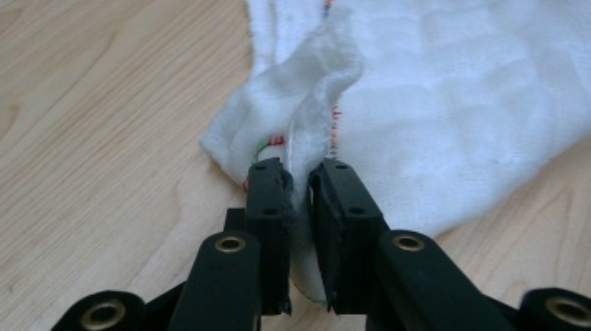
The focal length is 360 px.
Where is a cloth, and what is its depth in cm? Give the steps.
Pixel: (434, 106)
Endpoints: (206, 151), (562, 151)
Apparent size = 562 - 206 = 356 px
Actual size ≈ 13.4 cm
Distance from the camera = focal length * actual size / apparent size = 360 * 13.4 / 356 = 13.6 cm
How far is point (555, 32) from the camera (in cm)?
14.2
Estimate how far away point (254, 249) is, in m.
0.072
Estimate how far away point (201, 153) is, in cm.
16.0
